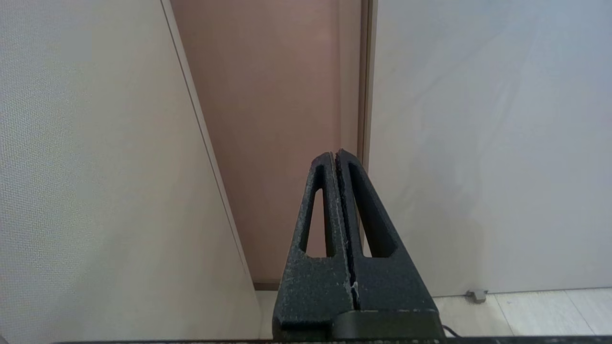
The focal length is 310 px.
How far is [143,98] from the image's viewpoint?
369 millimetres

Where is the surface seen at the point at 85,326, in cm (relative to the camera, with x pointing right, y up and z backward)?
(-19.3, -13.4, -27.0)

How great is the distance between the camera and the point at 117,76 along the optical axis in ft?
1.071

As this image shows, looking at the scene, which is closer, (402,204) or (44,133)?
(44,133)

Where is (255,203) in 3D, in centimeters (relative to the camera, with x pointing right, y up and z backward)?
(-12.4, -7.0, -75.7)

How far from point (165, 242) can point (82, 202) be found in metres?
0.145

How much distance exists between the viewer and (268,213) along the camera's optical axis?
77.1 centimetres

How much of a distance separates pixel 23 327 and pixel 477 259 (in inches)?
31.17

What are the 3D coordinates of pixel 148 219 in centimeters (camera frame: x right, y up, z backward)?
(-18.8, -5.3, -37.0)

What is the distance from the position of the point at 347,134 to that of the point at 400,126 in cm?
12.6

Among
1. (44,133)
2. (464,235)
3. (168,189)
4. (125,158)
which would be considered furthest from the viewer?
(464,235)

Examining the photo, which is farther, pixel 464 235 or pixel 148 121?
pixel 464 235

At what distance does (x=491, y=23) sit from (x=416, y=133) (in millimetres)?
185

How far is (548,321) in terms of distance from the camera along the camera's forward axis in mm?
763

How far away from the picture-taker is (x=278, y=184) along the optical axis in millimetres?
714

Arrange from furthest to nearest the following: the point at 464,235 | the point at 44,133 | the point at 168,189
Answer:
the point at 464,235, the point at 168,189, the point at 44,133

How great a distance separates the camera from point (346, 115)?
603 mm

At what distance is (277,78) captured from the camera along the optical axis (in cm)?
57.6

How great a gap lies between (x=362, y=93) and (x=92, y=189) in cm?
44.2

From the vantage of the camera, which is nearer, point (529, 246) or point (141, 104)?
point (141, 104)

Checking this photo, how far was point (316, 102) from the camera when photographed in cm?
59.4

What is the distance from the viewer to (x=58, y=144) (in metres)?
0.253
